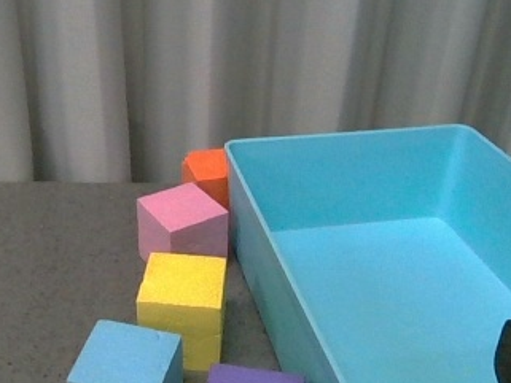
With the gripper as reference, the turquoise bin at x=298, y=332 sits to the right.
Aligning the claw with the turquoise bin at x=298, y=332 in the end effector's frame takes 7.1 cm to the right and 20.6 cm down.
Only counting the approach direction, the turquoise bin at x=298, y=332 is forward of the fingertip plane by 22.7 cm.
